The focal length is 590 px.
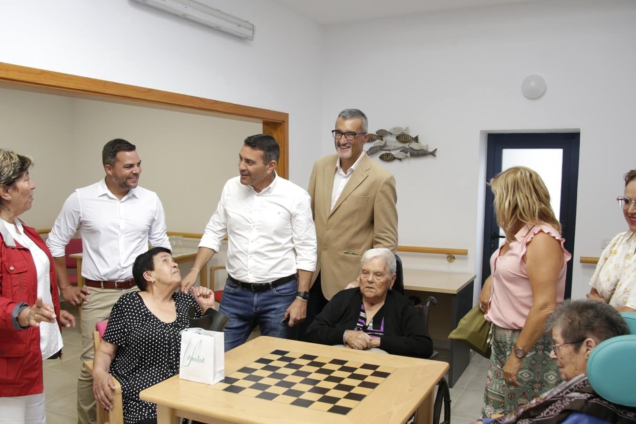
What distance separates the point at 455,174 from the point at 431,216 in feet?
1.41

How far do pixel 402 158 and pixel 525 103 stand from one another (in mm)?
1104

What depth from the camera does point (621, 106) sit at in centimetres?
474

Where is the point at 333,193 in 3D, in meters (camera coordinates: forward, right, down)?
(3.57, 0.09, -0.11)

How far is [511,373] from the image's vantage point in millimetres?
2514

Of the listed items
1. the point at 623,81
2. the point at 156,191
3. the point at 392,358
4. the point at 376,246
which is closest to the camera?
the point at 392,358

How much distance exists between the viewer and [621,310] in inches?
93.8

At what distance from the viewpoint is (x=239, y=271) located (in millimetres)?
3266

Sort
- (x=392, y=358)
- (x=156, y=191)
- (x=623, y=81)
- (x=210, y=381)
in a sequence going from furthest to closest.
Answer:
1. (x=156, y=191)
2. (x=623, y=81)
3. (x=392, y=358)
4. (x=210, y=381)

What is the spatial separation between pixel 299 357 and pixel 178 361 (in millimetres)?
557

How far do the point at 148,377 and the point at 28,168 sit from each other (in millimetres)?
1037

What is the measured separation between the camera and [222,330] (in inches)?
110

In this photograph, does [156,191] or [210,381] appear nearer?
[210,381]

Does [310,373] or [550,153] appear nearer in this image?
[310,373]

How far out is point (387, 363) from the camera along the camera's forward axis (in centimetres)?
249

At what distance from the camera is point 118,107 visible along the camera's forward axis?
23.4 ft

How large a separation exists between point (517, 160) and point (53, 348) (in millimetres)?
4171

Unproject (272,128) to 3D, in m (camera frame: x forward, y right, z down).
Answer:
(4.96, -0.39, -0.70)

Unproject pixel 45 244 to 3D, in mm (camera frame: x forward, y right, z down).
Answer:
(2732, -1299, 155)

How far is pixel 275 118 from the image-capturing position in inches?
189

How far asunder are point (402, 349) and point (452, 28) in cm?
339

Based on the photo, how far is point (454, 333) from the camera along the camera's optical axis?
9.59 feet

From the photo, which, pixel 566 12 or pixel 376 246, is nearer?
pixel 376 246
